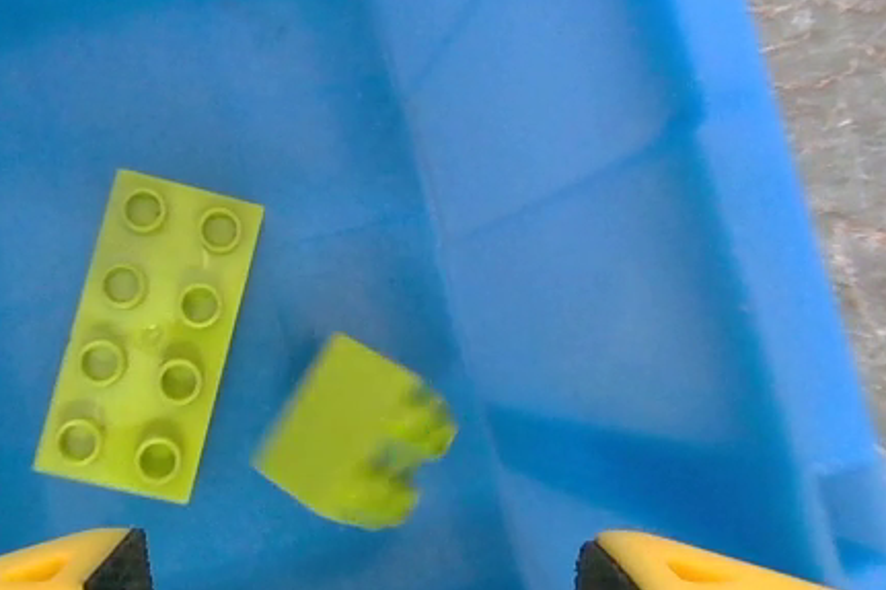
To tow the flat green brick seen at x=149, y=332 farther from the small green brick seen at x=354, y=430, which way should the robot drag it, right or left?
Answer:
left
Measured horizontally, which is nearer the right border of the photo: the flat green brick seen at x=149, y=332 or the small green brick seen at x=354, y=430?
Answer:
the small green brick
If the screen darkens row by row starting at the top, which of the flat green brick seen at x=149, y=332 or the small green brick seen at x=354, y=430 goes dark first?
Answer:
the flat green brick
